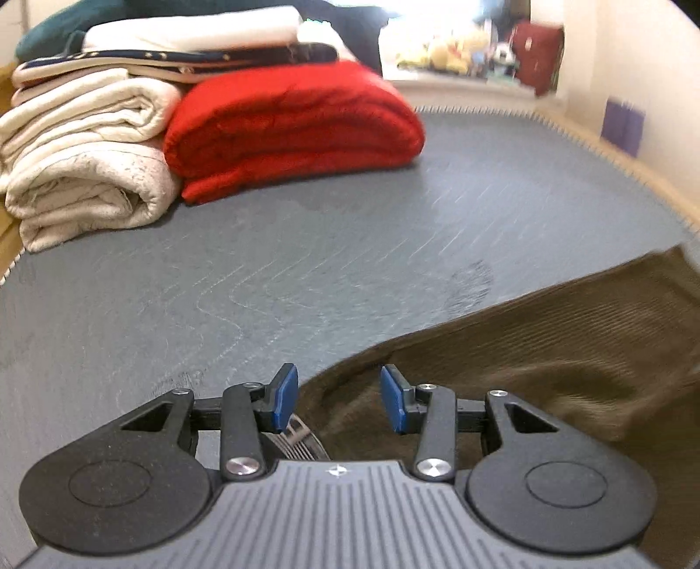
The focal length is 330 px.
<question>From point (x=301, y=351), how far is point (x=190, y=266) in cm?</question>
<answer>28 centimeters</answer>
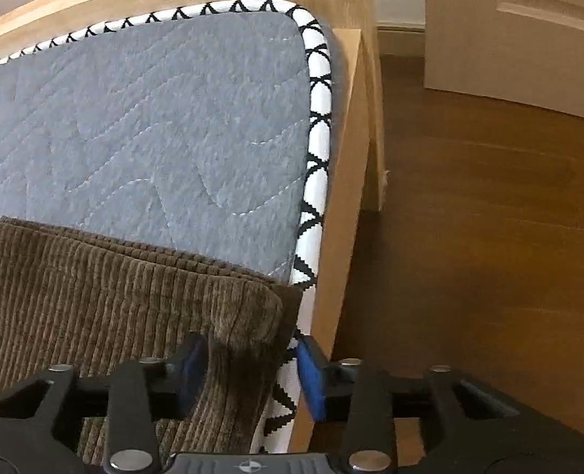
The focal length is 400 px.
<question>From point (x=279, y=236), how far is point (x=541, y=266) in cm?</question>
<answer>68 centimeters</answer>
